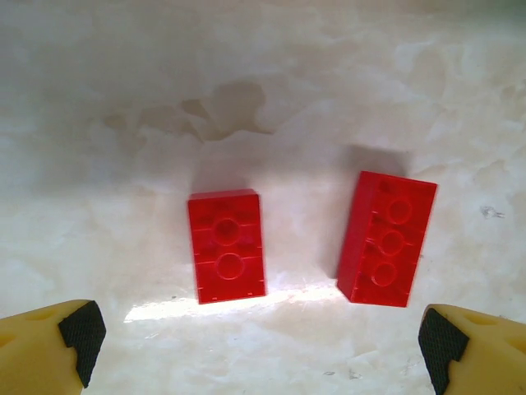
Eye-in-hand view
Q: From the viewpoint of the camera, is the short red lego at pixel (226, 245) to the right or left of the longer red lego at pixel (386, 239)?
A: left
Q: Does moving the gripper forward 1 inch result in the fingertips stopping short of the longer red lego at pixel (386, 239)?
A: Yes
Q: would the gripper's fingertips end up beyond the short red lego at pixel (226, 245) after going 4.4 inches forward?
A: Yes
